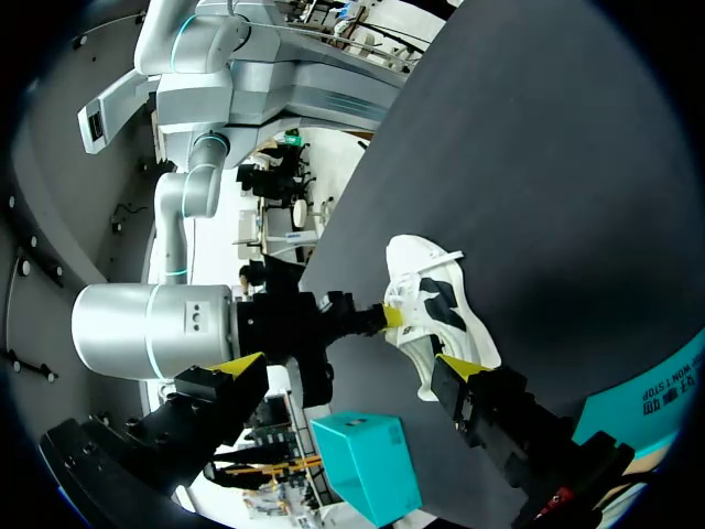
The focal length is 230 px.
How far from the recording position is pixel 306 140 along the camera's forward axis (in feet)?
12.52

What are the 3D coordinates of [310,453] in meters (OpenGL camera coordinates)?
(-0.556, -2.510, -2.429)

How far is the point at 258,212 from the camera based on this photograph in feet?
12.20

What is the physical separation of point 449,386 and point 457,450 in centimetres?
40.5

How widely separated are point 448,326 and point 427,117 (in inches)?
14.92

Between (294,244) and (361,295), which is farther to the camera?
(294,244)

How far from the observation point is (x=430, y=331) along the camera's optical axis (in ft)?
0.92

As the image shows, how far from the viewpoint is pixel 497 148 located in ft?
0.82

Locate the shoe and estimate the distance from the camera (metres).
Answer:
(441, 314), 0.292 metres

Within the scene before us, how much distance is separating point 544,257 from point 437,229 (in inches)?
7.67

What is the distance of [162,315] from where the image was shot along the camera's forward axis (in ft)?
0.48

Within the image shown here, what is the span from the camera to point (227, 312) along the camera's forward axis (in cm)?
17.7

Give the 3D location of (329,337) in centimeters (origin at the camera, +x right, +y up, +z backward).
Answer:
(-2.1, -6.8, -22.8)

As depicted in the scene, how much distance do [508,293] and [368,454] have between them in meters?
0.44

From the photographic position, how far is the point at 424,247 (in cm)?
36.1

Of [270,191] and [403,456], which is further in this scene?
[270,191]

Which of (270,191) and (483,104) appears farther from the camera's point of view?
(270,191)

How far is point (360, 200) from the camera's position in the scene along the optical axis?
0.61 meters
